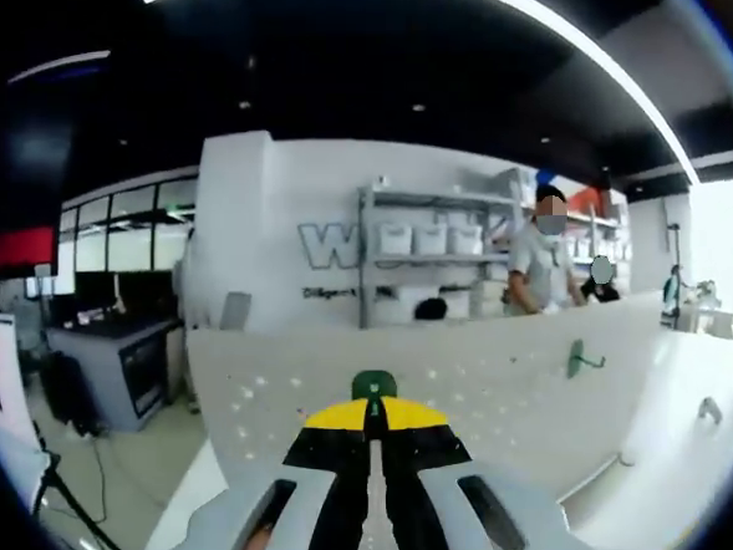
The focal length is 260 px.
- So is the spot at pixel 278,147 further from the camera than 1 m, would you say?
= yes
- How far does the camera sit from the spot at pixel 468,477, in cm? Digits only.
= 5
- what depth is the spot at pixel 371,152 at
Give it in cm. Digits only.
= 264
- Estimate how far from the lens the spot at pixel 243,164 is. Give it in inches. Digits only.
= 88
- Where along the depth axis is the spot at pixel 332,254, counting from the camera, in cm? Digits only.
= 263
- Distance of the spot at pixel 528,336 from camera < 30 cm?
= yes
